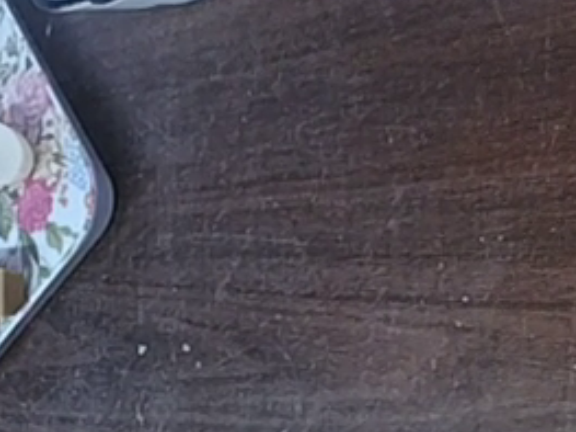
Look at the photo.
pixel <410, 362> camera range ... 8.2 inches.
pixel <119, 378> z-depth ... 10.7 inches.
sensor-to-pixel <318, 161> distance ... 9.1 inches.
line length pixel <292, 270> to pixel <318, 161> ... 1.4 inches.
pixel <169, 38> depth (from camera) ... 10.7 inches.
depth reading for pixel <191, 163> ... 10.3 inches.
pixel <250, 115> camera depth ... 9.8 inches.
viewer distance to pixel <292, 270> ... 9.2 inches.
